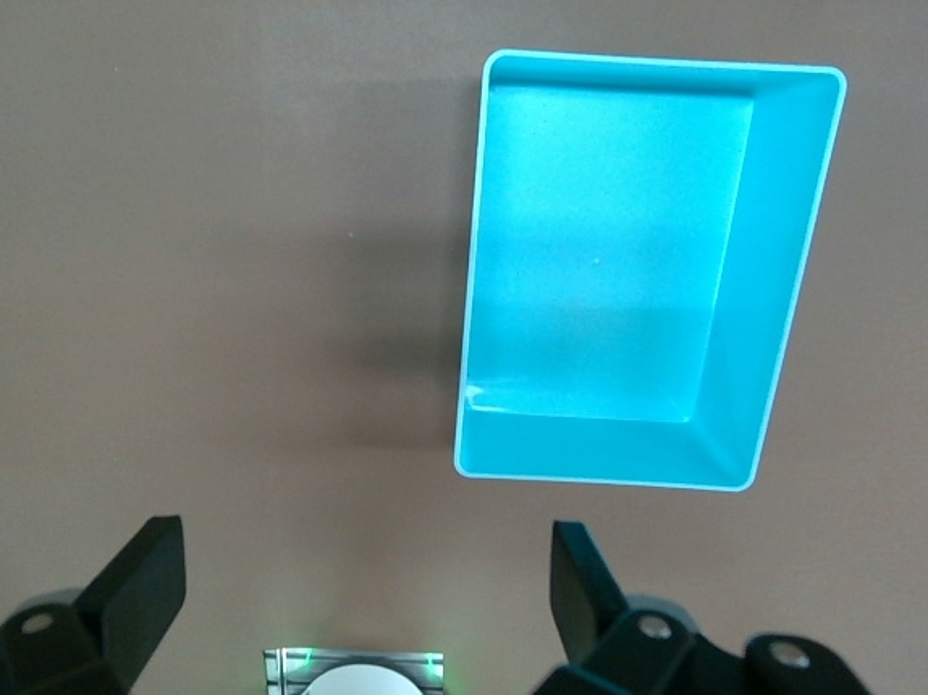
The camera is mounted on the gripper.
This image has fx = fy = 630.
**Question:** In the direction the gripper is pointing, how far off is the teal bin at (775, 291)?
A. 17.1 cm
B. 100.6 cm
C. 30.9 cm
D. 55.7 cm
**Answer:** C. 30.9 cm

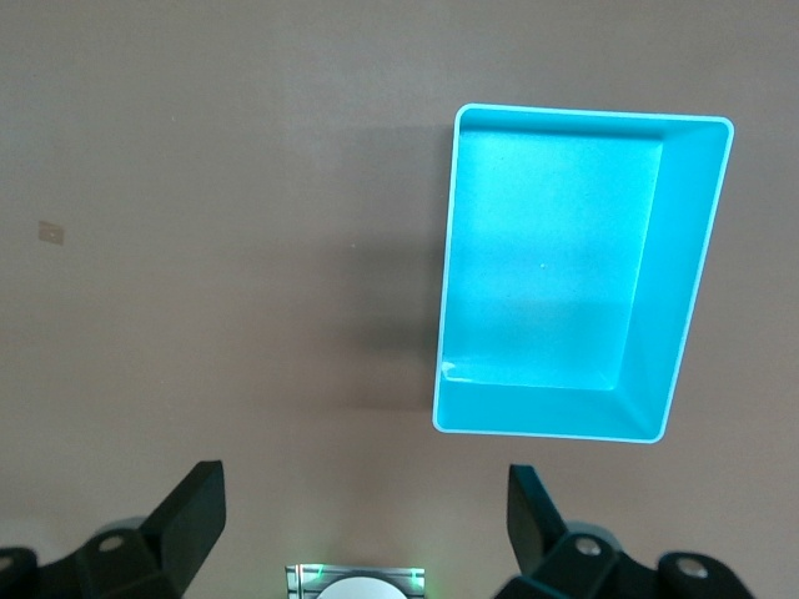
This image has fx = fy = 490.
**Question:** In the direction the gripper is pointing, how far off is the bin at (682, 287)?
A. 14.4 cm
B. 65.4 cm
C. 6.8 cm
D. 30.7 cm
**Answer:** D. 30.7 cm

